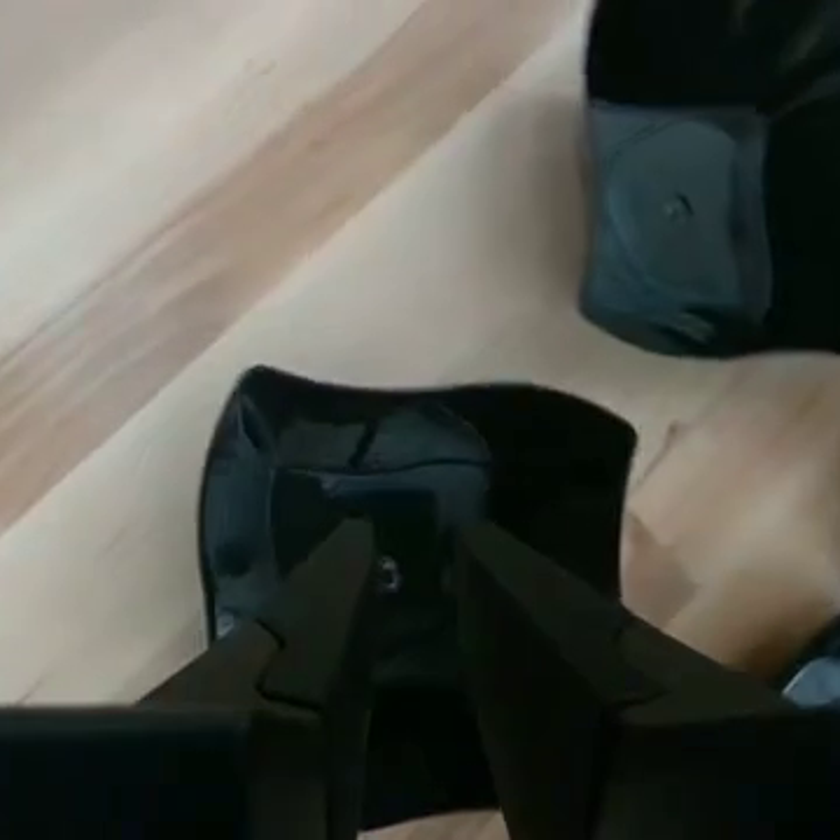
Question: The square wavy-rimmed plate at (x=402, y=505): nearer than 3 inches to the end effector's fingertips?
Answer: yes

